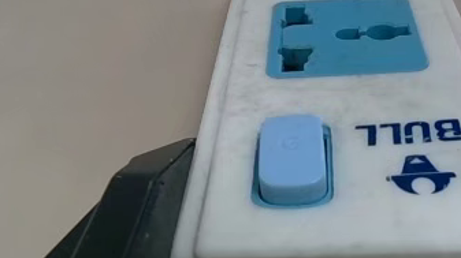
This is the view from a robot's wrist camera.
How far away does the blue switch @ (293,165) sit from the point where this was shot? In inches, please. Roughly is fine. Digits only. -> 3
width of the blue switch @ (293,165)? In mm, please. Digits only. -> 10
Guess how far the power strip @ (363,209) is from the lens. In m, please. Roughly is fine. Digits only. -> 0.08
